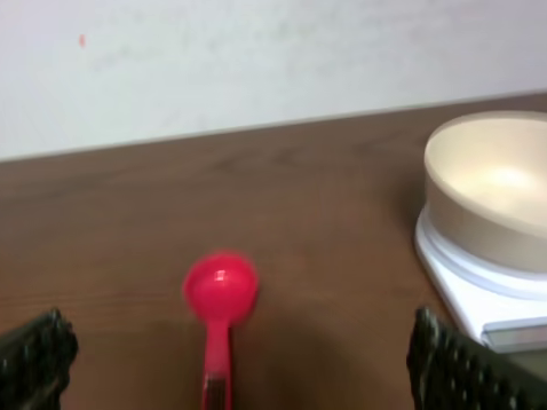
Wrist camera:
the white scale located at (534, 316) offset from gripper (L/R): Right: 8.7 in.
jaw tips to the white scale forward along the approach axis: 5.6 in.
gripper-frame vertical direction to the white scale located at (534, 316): Down.
